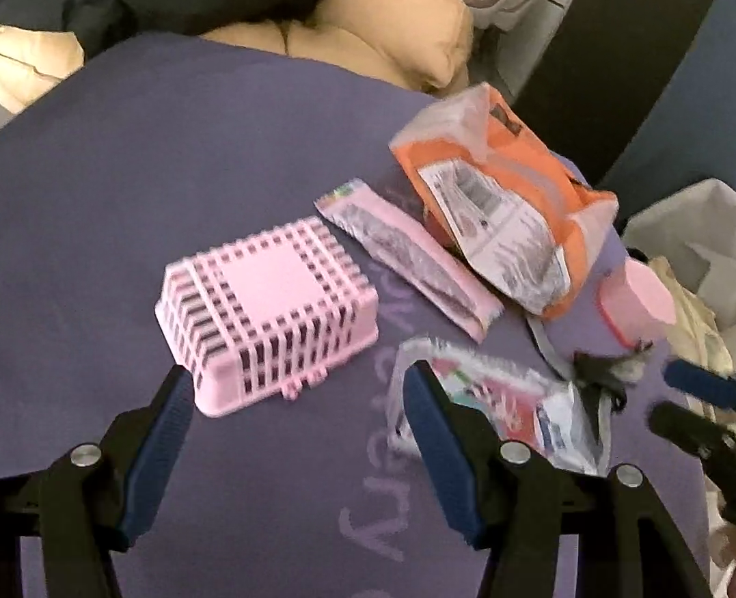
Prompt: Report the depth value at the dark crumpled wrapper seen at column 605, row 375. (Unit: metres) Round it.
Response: 0.21

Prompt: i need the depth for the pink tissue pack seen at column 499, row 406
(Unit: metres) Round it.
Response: 0.19

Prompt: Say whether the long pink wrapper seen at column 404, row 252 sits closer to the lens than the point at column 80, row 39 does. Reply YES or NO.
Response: YES

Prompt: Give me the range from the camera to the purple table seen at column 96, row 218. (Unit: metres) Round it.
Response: 0.18

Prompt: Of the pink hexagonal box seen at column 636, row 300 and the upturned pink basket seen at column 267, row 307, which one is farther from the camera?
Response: pink hexagonal box

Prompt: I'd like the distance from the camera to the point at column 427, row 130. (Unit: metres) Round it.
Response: 0.22

